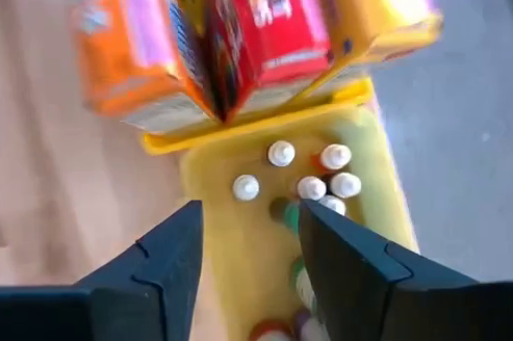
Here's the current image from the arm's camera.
For the small bottle at pixel (x=282, y=150), the width is 1.9 centimeters.
The camera is separated from the small bottle at pixel (x=282, y=150) by 22.9 centimeters.
From the lens, the cap at pixel (x=245, y=186) is about 24.0 centimeters away.
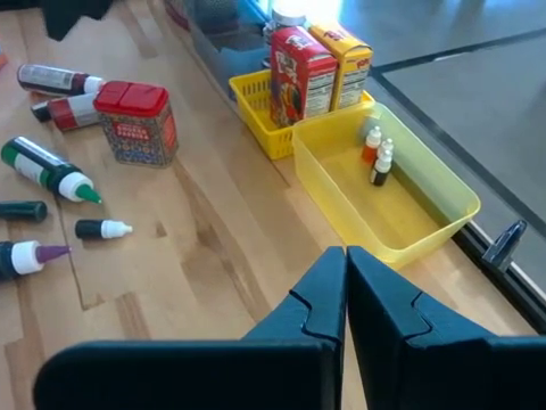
For the red-lidded smoked paprika tin at pixel (x=131, y=103), the width is 7.2 centimeters.
The camera is separated from the yellow box at pixel (x=348, y=49) by 39.4 centimeters.
From the lens, the red-lidded smoked paprika tin at pixel (x=131, y=103) is about 36.7 centimeters away.
